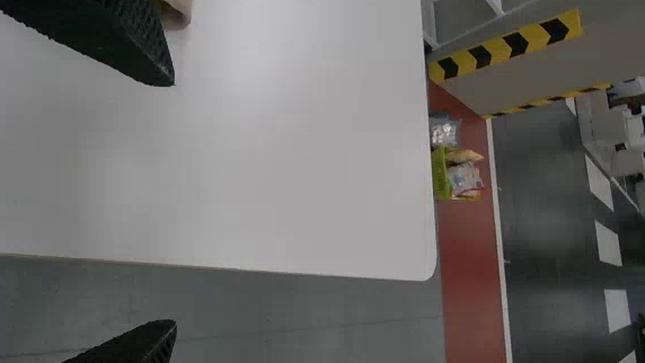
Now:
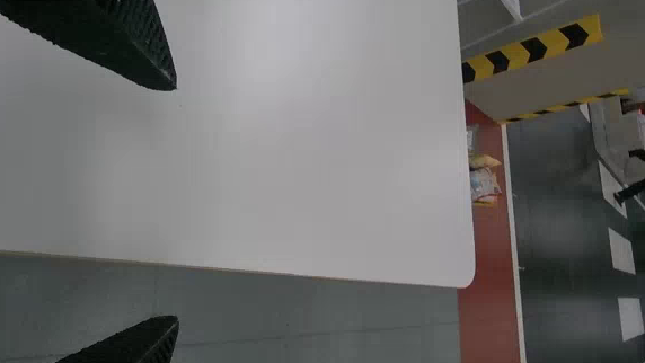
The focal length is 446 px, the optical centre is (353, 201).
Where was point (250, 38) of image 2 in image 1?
[192, 38]
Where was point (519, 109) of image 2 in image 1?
[503, 104]
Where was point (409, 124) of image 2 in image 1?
[366, 121]
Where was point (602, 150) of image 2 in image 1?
[589, 144]
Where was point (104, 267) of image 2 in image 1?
[79, 266]
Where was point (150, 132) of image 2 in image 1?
[81, 132]
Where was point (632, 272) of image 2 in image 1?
[618, 264]
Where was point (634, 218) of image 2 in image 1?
[620, 211]
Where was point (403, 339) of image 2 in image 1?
[386, 334]
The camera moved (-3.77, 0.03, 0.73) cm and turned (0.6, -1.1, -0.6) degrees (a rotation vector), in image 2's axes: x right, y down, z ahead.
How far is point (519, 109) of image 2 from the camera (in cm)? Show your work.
Same point in image 1: (503, 104)
Lens distortion: small
Without the rotation = (503, 104) rotated by (-0.6, 1.1, 0.6) degrees = (513, 110)
Shift in x = 513 − 519 = -6 px, too small to triangulate
Estimated depth ≈ 286.3 cm
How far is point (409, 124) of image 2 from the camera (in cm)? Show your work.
Same point in image 1: (366, 121)
Lens distortion: small
Without the rotation = (366, 121) rotated by (-0.6, 1.1, 0.6) degrees = (375, 126)
Shift in x = 375 − 409 = -34 px
Pixels from centre = 375 − 353 = 22 px
Depth = (focal length × move right − pixels from centre × move ahead) / shift = (446 × (-3.77) − 22 × 0.73) / (-34) = (-1681.42 − 16.06) / (-34) = -1697.48 / (-34) = 49.9 cm
